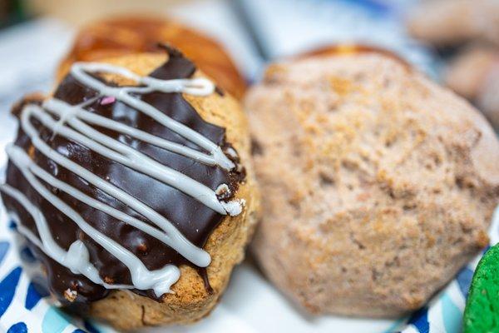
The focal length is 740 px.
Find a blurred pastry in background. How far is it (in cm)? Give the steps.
Position in the image: (149, 41)
Opposite edges: (77, 34), (232, 61)
Apparent span = sqrt((232 - 77)^2 + (61 - 34)^2) = 157 px
Physical span: about 4.6 cm
Depth = focal length * physical span / apparent span = 740 * 4.6 / 157 = 21.7 cm
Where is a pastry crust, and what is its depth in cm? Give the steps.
Position in the image: (216, 243)
Opposite edges: (174, 323), (201, 73)
Apparent span = sqrt((201 - 174)^2 + (323 - 73)^2) = 251 px
Physical span: about 5.5 cm
Depth = focal length * physical span / apparent span = 740 * 5.5 / 251 = 16.2 cm
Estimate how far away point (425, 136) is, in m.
0.171
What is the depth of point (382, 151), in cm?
17.1
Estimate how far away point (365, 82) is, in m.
0.183
